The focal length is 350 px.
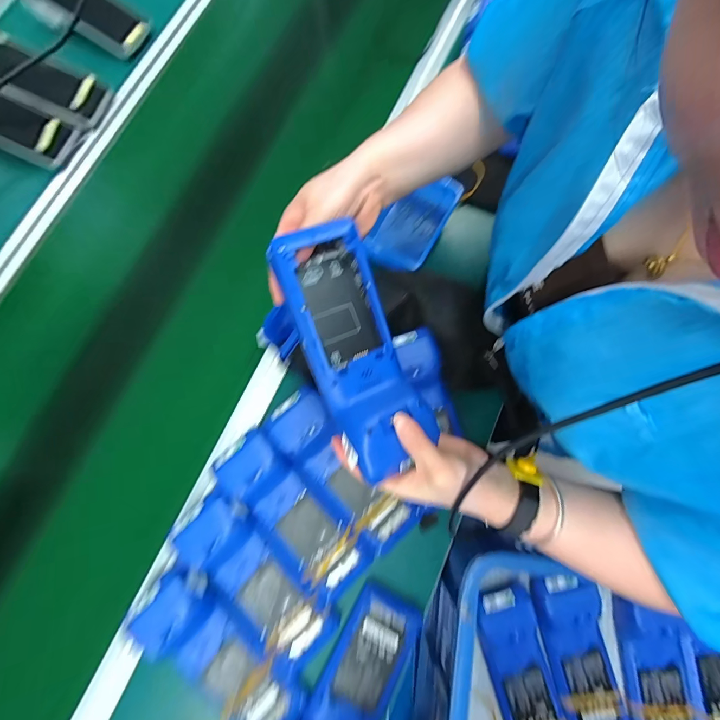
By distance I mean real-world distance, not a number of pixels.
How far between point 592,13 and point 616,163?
0.099 metres

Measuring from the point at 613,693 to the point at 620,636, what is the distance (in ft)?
0.221

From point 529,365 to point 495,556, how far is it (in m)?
0.197

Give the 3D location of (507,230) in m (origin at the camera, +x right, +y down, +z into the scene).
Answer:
(0.133, -0.117, 0.319)

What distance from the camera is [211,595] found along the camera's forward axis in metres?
0.418

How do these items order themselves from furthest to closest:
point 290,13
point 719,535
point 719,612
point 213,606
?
point 290,13
point 213,606
point 719,612
point 719,535

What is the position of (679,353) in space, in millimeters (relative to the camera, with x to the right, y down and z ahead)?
(192, -4, 213)

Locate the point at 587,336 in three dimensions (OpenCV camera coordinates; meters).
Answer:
(0.168, -0.017, 0.260)

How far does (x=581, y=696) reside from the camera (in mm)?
472

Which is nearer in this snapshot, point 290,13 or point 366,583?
point 366,583

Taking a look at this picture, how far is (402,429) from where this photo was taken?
295mm

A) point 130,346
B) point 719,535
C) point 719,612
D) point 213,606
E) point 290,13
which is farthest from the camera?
point 290,13

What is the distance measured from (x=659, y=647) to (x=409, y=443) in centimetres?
52.5

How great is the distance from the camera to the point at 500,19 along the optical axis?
30.7cm

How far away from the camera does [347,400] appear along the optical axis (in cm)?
30.8

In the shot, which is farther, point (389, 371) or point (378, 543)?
point (378, 543)

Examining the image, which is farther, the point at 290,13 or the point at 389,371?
the point at 290,13

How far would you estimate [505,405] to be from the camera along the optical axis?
0.501m

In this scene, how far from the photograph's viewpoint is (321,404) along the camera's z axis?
0.447 m

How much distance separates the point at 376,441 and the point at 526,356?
0.498 feet

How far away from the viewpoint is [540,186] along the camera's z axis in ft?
0.929

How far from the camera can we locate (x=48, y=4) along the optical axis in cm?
55.9

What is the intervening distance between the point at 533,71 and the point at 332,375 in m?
0.289
